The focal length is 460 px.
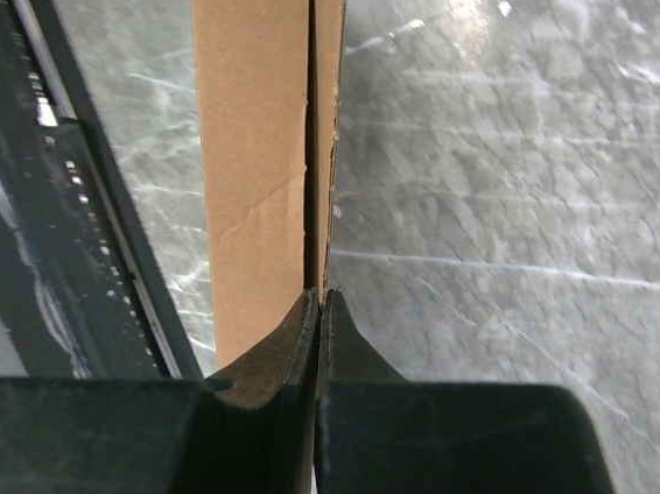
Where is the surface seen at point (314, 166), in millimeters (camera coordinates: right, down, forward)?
(-5, -24, 134)

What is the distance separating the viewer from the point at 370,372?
8.2cm

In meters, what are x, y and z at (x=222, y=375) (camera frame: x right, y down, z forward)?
(-0.019, 0.023, 0.081)

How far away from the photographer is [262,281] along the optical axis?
15.0cm

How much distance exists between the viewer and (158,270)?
324 millimetres

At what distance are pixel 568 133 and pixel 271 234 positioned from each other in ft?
0.609

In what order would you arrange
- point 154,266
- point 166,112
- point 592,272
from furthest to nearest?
point 154,266
point 166,112
point 592,272

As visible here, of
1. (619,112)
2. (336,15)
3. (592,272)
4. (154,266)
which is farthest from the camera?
(154,266)

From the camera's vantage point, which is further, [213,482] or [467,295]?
[467,295]

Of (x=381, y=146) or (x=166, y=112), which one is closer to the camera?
(x=381, y=146)

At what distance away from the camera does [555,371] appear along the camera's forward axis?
0.897 ft

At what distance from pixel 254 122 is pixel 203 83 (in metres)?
0.018

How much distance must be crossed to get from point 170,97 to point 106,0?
71 mm

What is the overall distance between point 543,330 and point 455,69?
6.28 inches

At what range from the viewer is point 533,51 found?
23.7 cm

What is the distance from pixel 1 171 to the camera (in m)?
0.328

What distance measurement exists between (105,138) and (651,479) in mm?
412

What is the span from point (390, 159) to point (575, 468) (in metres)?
0.247

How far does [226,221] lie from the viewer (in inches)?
5.67

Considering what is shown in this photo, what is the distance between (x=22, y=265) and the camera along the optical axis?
0.342m

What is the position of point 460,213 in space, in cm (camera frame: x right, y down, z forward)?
(7.6, -1.9, 26.5)

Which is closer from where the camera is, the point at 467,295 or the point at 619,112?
the point at 619,112

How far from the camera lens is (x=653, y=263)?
24.7cm
